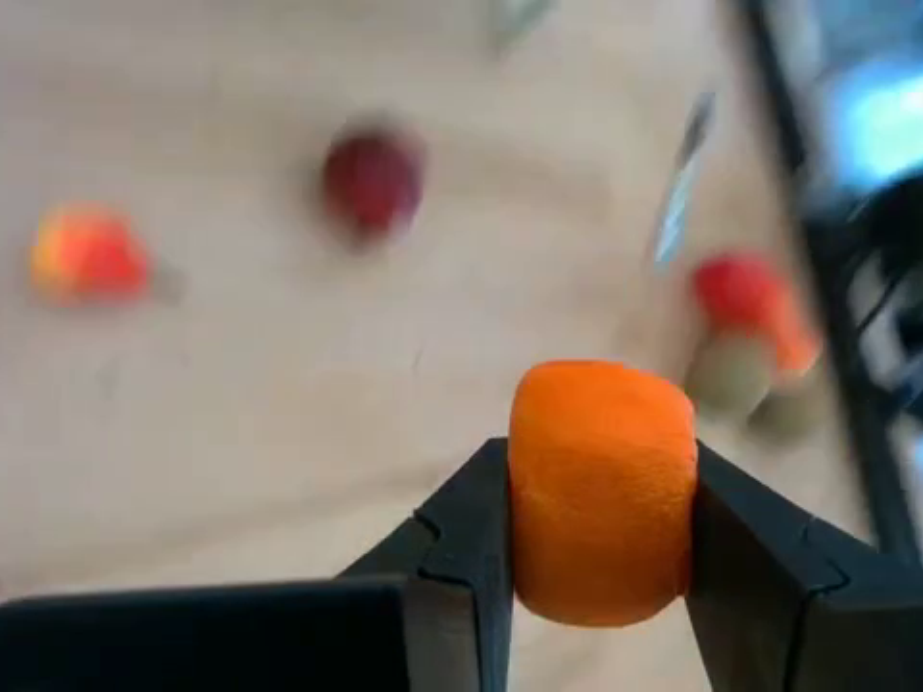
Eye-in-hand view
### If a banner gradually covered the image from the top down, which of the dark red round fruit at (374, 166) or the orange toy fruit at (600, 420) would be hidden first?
The dark red round fruit.

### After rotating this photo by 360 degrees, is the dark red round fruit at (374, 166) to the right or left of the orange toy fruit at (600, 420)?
Left.

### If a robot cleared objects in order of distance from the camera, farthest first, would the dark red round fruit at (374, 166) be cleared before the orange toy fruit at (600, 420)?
Yes.

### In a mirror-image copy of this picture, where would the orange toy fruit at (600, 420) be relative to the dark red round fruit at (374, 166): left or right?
Left.

